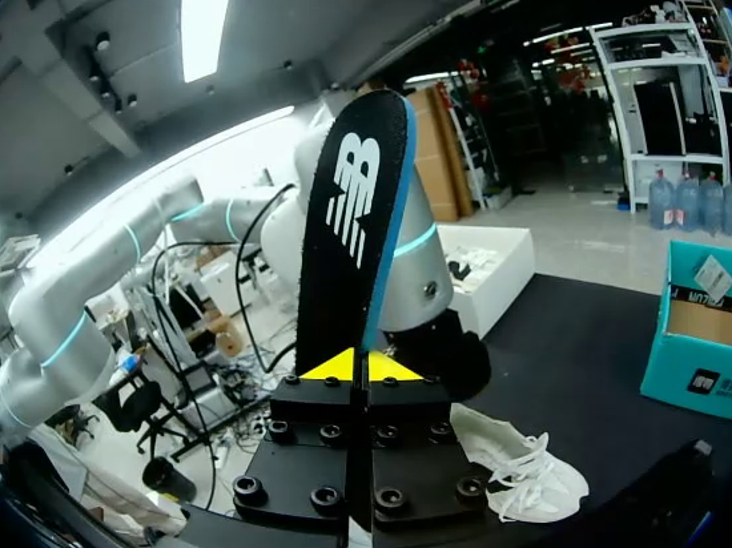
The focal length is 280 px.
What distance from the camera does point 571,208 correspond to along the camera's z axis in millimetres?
2459

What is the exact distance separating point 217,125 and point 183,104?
2.501ft

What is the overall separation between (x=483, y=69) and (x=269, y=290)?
4.149 m

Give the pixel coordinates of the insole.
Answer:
(354, 221)

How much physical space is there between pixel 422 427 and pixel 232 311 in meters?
3.953

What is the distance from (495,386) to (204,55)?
2466mm

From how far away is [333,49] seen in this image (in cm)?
376.5

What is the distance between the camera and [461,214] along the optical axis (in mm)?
3521

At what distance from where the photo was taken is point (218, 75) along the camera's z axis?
119.89 inches

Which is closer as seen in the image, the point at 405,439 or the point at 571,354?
the point at 405,439

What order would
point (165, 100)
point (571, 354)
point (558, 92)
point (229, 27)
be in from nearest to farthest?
point (571, 354) → point (229, 27) → point (558, 92) → point (165, 100)

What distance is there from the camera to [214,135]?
374.5 centimetres

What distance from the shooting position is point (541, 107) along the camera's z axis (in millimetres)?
3026

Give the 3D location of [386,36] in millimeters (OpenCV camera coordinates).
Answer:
(310, -3356, 2955)

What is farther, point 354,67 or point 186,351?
point 354,67

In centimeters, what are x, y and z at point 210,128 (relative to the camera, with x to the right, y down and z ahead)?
(-258.2, -235.9, 369.9)

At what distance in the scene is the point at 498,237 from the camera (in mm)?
758

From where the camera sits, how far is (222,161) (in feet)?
12.998
